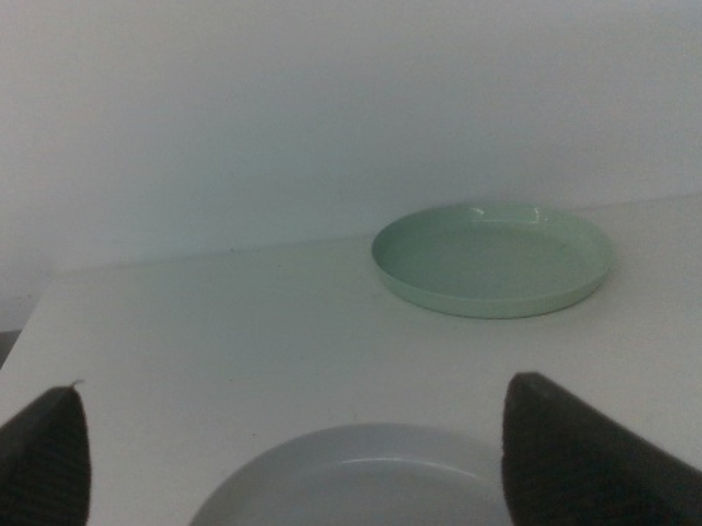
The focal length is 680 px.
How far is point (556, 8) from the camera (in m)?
0.582
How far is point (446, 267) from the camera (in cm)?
59.0
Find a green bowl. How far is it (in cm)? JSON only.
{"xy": [494, 258], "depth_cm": 59.7}
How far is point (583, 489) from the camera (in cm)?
9.2
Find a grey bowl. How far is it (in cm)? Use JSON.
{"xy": [366, 489], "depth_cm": 36.9}
